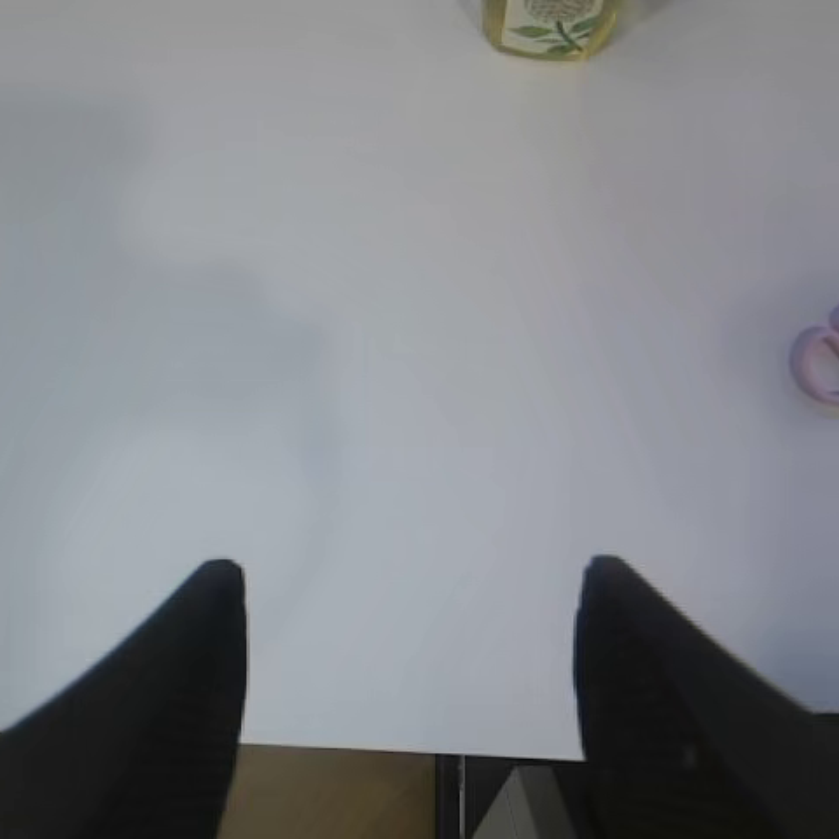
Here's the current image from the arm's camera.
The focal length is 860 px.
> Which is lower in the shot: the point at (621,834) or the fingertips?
The point at (621,834) is lower in the shot.
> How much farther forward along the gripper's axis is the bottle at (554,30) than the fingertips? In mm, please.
306 mm forward.
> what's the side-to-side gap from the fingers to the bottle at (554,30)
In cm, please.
Around 6.6 cm right.
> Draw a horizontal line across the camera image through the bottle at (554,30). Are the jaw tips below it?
Yes.
